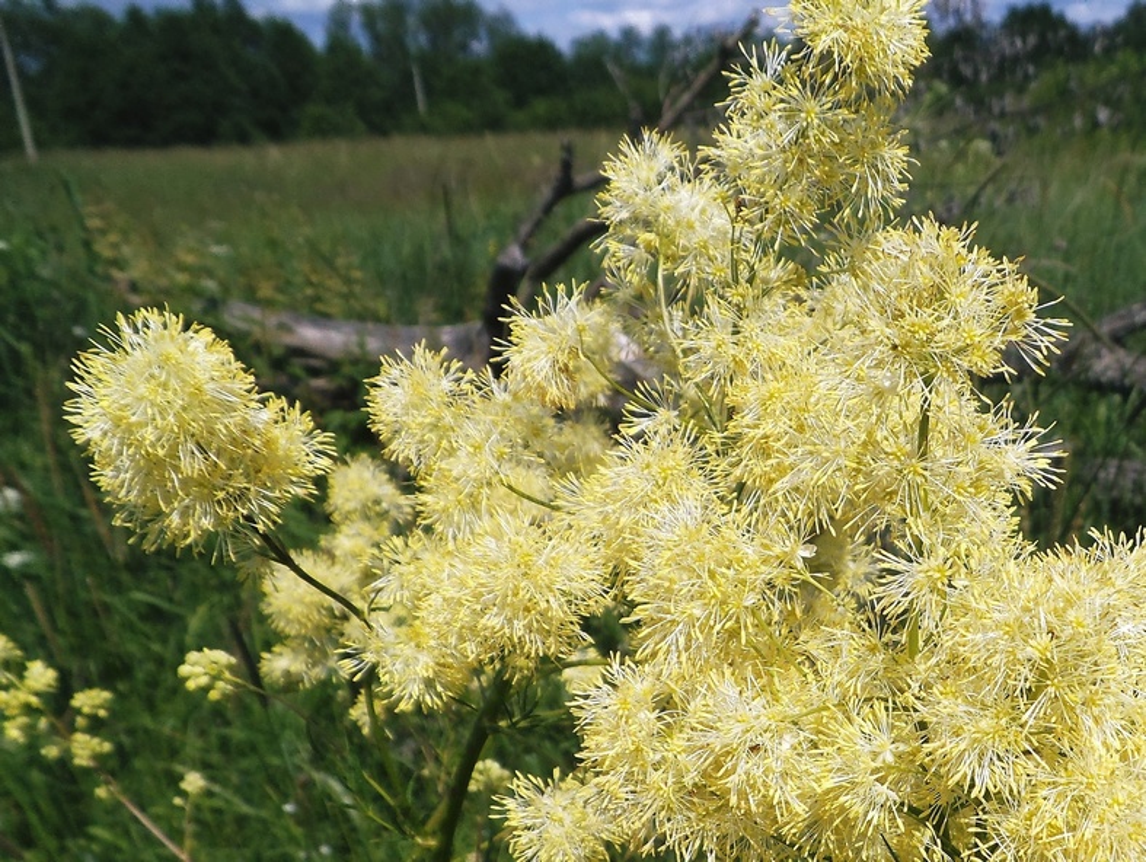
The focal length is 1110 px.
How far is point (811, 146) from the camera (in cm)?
22.0
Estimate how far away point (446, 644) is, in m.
0.225
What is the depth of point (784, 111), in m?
0.222
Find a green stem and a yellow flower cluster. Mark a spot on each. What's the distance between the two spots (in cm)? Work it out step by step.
Green stem: at (307, 577), depth ≈ 21.0 cm
Yellow flower cluster: at (188, 434), depth ≈ 20.0 cm
Difference in the image plane ≈ 3.3 cm
Depth difference = 21.0 − 20.0 = 1.0 cm
Distance = √(difference in the image plane² + depth difference²) = √(3.3² + 1.0²) = 3.4 cm
